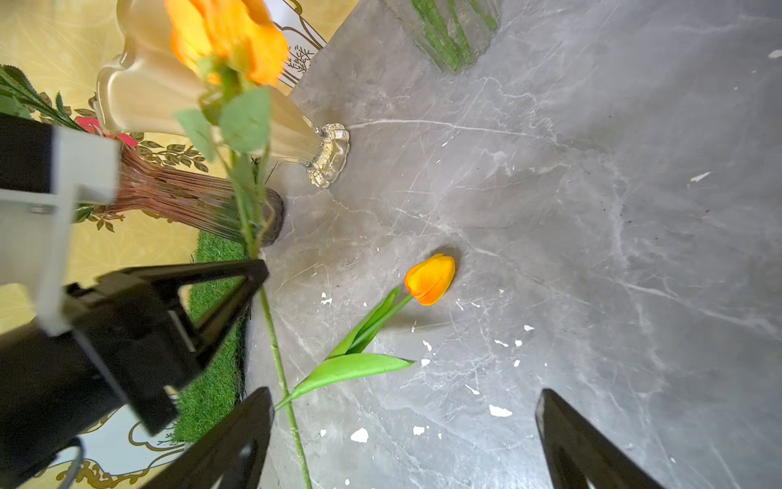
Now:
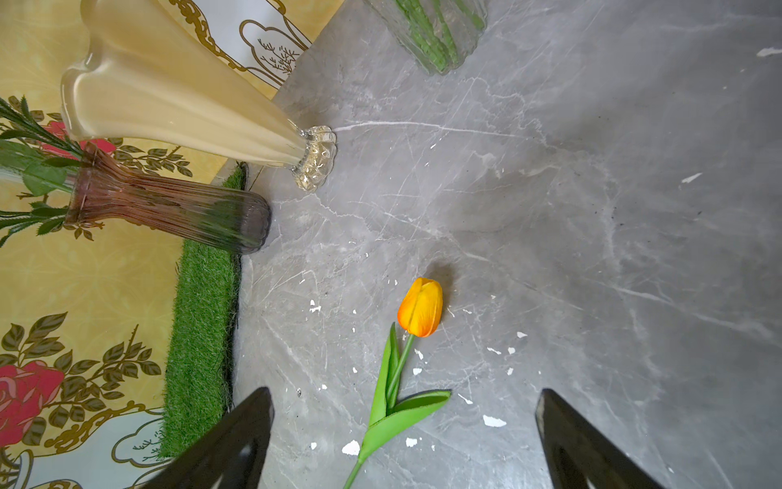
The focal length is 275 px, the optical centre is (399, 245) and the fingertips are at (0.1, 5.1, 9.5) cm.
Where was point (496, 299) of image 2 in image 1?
[504, 293]
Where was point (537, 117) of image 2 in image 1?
[548, 117]
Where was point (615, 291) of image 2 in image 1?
[622, 287]
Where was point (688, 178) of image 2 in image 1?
[697, 177]
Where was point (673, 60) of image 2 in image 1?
[685, 61]
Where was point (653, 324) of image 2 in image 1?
[658, 319]
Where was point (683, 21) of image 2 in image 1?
[696, 23]
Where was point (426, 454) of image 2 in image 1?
[433, 442]
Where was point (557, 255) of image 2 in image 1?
[565, 251]
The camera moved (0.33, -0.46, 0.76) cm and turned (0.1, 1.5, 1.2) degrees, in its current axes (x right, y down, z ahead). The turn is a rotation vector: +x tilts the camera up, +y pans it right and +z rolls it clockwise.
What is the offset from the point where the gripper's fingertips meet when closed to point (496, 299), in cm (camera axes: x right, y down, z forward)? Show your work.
In image 1: (504, 293)
Lens distortion: small
Corrected for the turn = (504, 293) rotated by (-0.1, -1.5, -1.2) degrees = (497, 291)
Shift in y = 291 - 299 = -8 px, too small to triangulate
Estimated depth: about 21.2 cm
Right of the camera: about 7.4 cm
Down from the camera: about 3.9 cm
From the fingertips = (right, down, depth) - fingertips = (7.4, 3.9, 21.2) - (0.1, 5.1, 9.5) = (7.3, -1.2, 11.7) cm
Would closing now pinch that exact spot? no
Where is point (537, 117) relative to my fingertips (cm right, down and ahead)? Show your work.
In image 1: (548, 117)
Lens distortion: small
Corrected for the turn = (548, 117) rotated by (-0.1, -1.5, -1.2) degrees = (536, 116)
Shift in x = 536 - 537 = -1 px, too small to triangulate
Estimated depth: about 21.9 cm
Right of the camera: about 11.0 cm
Down from the camera: about -9.5 cm
From the fingertips = (right, down, depth) - fingertips = (11.0, -9.5, 21.9) - (0.1, 5.1, 9.5) = (10.9, -14.6, 12.4) cm
Would closing now pinch that exact spot? no
